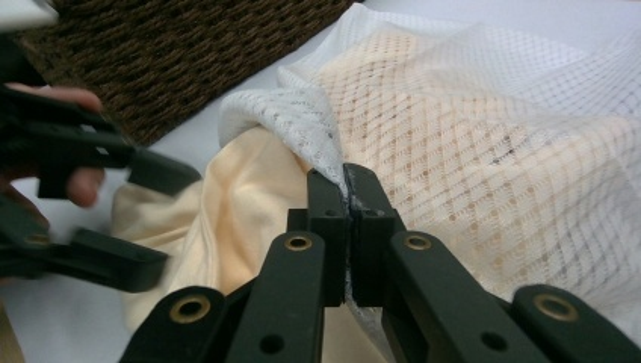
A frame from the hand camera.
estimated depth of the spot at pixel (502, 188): 142 mm
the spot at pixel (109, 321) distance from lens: 183 mm
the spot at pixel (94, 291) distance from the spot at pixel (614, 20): 446 mm
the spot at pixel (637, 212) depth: 148 mm
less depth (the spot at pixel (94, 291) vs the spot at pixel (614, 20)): the spot at pixel (94, 291)
